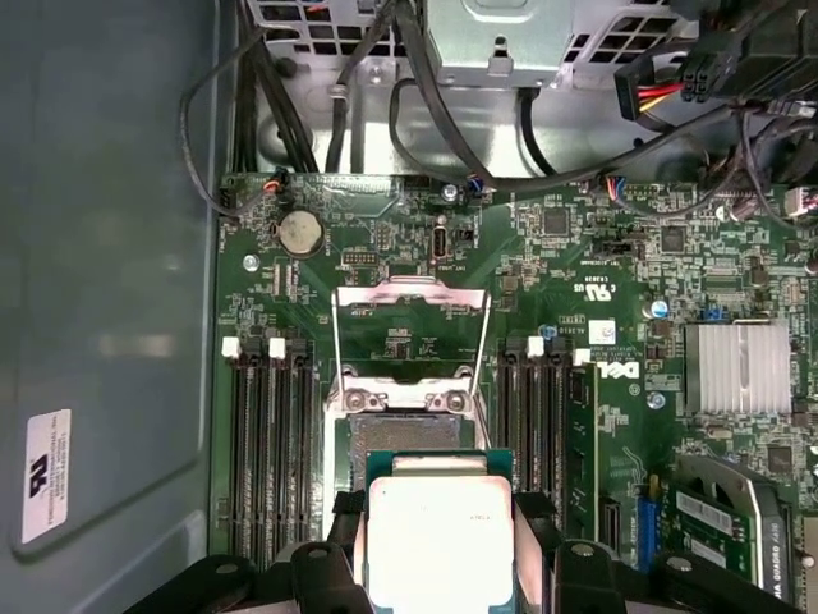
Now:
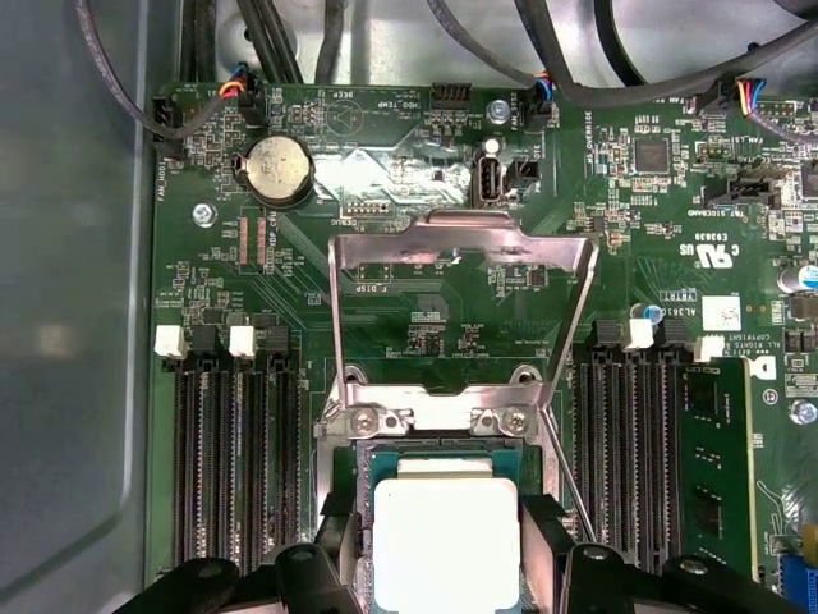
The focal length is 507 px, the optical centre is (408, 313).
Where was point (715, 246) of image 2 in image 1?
[599, 285]
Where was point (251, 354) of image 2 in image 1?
[282, 356]
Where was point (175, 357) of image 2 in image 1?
[234, 357]
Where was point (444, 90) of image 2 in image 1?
[412, 178]
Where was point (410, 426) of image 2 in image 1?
[386, 405]
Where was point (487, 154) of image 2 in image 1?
[438, 225]
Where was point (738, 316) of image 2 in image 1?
[613, 334]
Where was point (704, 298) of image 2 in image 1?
[590, 321]
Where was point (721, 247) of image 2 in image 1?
[603, 286]
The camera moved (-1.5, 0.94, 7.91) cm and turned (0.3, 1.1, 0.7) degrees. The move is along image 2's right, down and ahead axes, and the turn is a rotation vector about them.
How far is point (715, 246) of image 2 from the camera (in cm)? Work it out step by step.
Same point in image 1: (599, 285)
Lens distortion: small
Corrected for the turn = (599, 285) rotated by (-0.3, -1.1, -0.7) degrees = (588, 286)
Disparity in x = 588 − 715 = -127 px
Pixels from centre = 588 − 408 = 180 px
Depth = (focal length × move right − pixels from centre × move ahead) / disparity = (507 × (-1.5) − 180 × 7.91) / (-127) = (-760.5 − 1423.8) / (-127) = -2184.3 / (-127) = 17.2 cm
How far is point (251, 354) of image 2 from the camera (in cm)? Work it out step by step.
Same point in image 1: (282, 356)
Lens distortion: small
Corrected for the turn = (282, 356) rotated by (-0.3, -1.1, -0.7) degrees = (272, 360)
Disparity in x = 272 − 251 = 21 px
Pixels from centre = 272 − 408 = -136 px
Depth = (focal length × move right − pixels from centre × move ahead) / disparity = (507 × (-1.5) − (-136) × 7.91) / 21 = (-760.5 − (-1075.76)) / 21 = 315.26 / 21 = 15.0 cm
